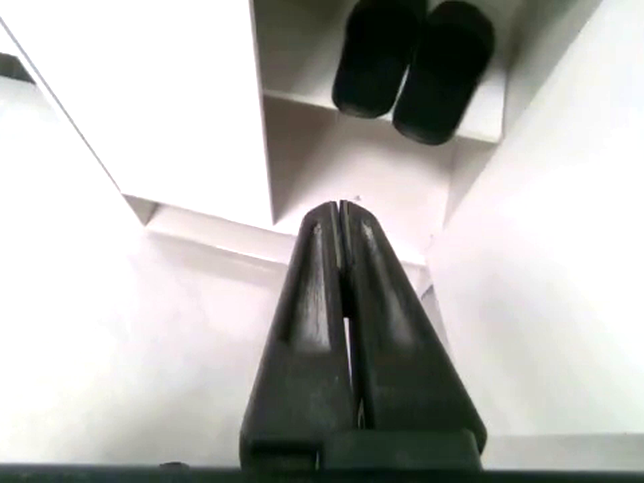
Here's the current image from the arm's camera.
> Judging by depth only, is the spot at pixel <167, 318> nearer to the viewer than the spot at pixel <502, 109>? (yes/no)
no
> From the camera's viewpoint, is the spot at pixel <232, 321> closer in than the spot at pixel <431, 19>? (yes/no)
no
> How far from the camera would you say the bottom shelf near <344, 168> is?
30.6 in
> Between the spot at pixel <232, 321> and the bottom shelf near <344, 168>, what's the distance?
13.9 in
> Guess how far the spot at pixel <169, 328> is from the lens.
32.7 in
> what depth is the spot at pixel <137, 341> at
32.5 in
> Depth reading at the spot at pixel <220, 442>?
30.4 in
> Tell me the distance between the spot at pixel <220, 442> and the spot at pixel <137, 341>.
9.7 in
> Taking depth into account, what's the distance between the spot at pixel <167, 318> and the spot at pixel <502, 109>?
26.5 in
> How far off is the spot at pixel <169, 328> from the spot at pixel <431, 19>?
26.7 in
